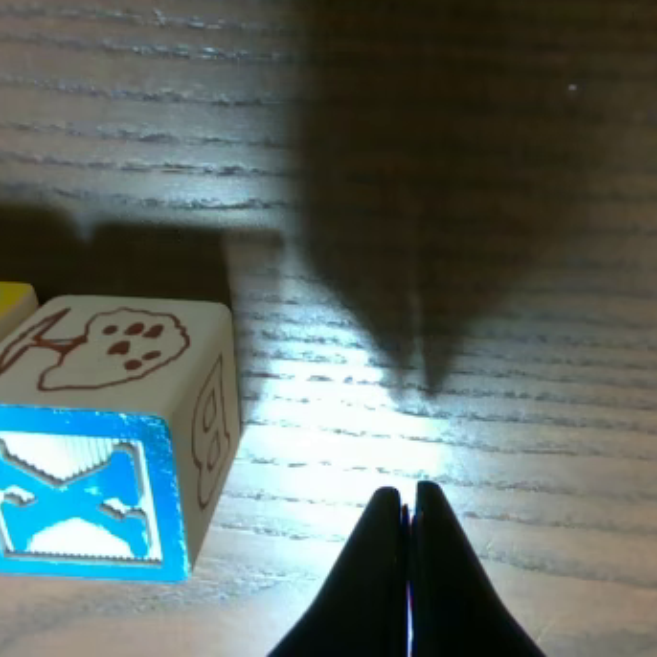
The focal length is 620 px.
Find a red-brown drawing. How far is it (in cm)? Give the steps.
Location: (131, 339)
Opposite edges: (4, 349), (184, 349)
Span in the image = 184 - 4 = 180 px
Physical span ≈ 2.4 cm
Depth = focal length * physical span / span in the image = 620 * 2.4 / 180 = 8.3 cm
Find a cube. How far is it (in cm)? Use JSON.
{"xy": [85, 426], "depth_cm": 7.5}
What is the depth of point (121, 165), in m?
0.09
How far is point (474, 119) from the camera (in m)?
0.09
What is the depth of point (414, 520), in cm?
8.0
